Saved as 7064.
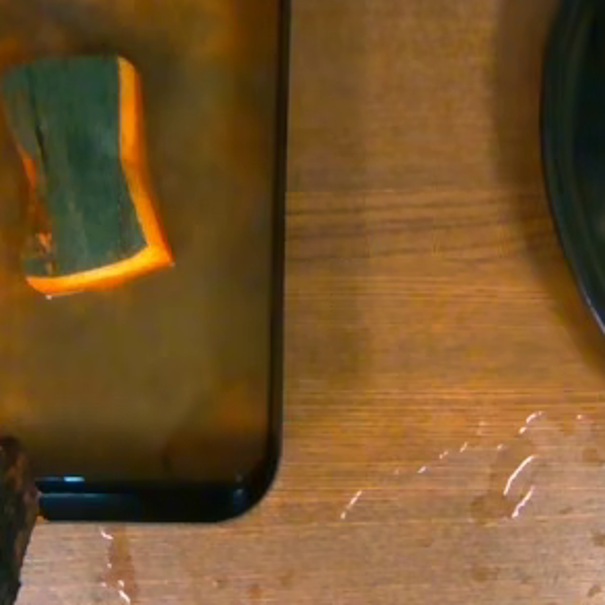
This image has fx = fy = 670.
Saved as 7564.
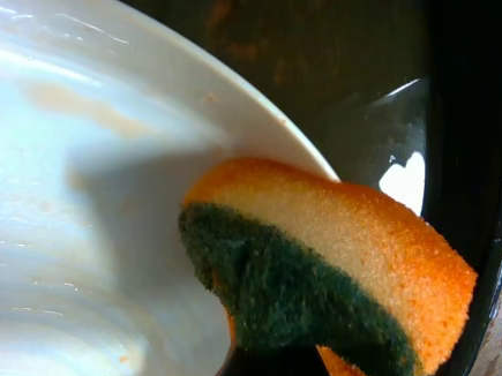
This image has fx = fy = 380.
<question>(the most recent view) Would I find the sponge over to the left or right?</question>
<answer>Right</answer>
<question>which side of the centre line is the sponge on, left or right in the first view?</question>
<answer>Left</answer>
